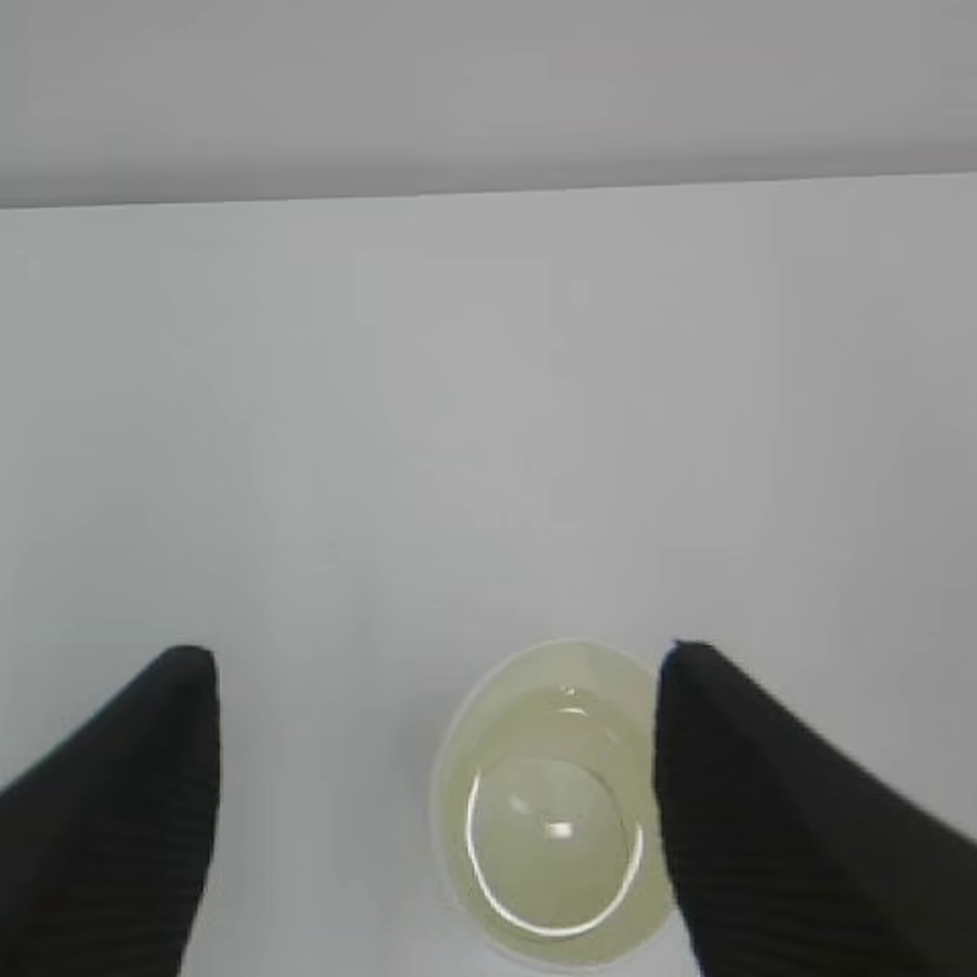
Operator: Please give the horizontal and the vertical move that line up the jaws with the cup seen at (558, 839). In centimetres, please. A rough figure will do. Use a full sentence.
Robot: Before approaching the cup seen at (558, 839), the arm must first move 4 centimeters right and 15 centimeters down.
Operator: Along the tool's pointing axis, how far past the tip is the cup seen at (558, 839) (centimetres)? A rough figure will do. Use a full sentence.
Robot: Looking down the gripper's axis, the fingertips are behind the cup seen at (558, 839) by 15 centimeters.
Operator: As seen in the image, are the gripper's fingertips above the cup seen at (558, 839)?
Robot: Yes.
